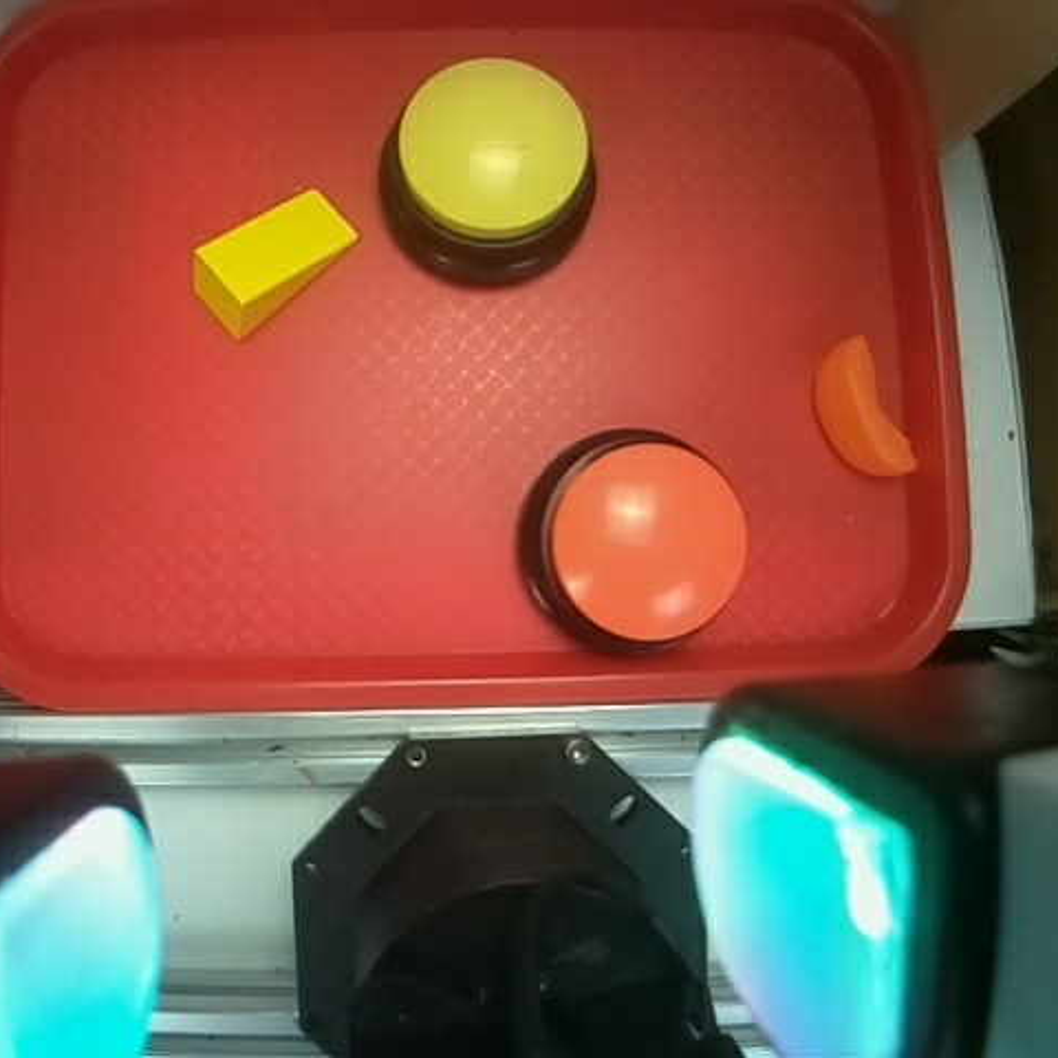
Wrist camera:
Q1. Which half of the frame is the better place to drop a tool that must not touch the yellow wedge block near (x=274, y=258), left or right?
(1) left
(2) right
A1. 2

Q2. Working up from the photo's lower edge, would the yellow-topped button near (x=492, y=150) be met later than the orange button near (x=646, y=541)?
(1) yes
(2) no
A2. 1

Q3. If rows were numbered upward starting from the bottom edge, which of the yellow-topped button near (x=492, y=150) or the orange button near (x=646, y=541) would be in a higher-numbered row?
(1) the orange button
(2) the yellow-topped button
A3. 2

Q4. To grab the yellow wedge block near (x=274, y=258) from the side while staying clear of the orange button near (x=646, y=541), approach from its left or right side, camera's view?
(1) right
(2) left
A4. 2

